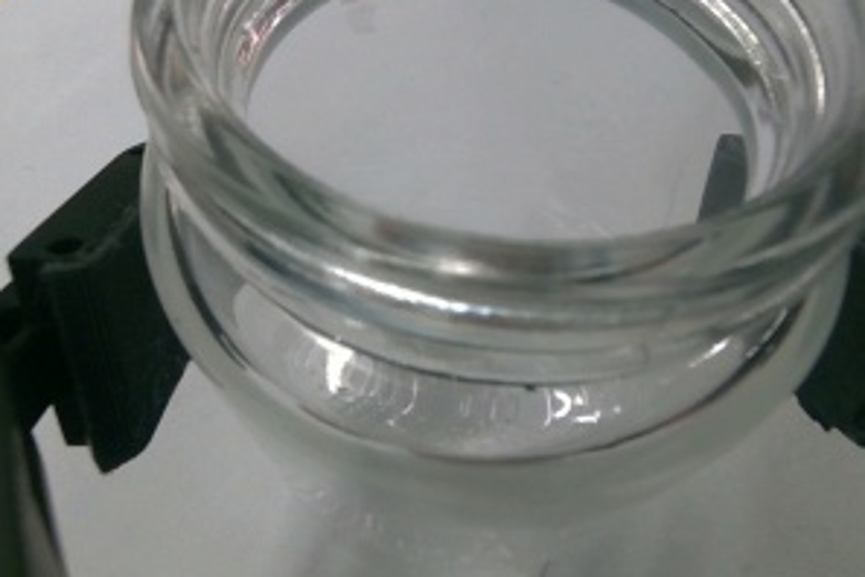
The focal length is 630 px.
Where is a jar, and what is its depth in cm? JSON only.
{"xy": [432, 193], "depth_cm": 22.5}
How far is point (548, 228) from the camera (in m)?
0.216
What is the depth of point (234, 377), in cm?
8.0
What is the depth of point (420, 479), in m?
0.074
